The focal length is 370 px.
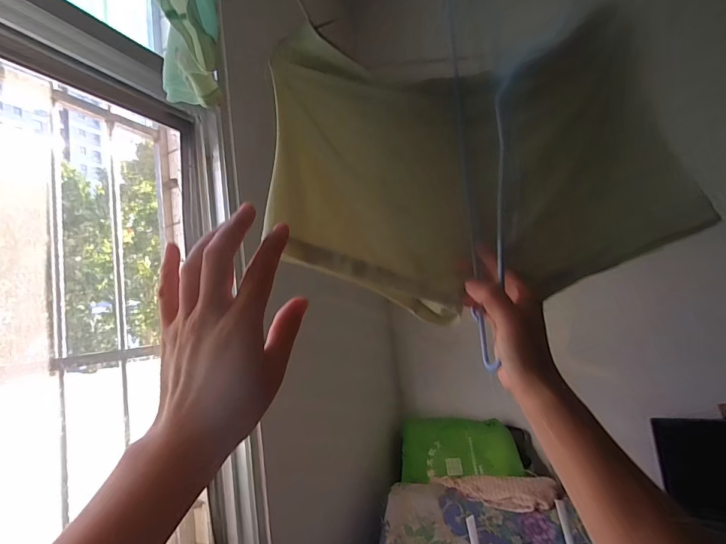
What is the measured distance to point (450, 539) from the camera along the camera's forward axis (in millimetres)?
1013

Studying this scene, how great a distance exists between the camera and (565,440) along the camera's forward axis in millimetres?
288

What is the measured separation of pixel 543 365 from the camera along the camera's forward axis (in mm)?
298

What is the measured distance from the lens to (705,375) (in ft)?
3.738

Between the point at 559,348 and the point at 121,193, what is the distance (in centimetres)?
167.5

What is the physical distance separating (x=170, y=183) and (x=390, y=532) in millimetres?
1183

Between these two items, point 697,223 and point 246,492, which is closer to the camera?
point 697,223

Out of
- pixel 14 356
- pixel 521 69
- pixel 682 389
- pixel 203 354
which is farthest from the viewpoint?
pixel 682 389

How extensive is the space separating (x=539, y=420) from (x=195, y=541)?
1031 millimetres

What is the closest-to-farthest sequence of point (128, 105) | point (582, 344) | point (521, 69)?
point (521, 69) → point (128, 105) → point (582, 344)

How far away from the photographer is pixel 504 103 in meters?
0.453

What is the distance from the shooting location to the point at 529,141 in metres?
0.445

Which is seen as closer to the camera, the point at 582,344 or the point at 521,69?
the point at 521,69

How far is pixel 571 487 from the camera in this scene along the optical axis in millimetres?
291

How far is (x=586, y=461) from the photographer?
280 mm

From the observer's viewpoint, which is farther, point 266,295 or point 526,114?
point 526,114

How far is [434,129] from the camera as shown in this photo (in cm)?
37.4

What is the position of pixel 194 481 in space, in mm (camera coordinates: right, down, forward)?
(-93, 115, 198)

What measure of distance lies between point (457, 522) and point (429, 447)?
0.988 feet

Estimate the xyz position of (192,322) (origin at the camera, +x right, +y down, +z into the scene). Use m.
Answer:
(-0.102, 0.030, 0.214)

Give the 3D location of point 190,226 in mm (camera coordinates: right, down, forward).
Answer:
(-454, -121, 942)

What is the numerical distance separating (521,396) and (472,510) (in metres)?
0.972

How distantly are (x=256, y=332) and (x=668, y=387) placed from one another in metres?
1.590
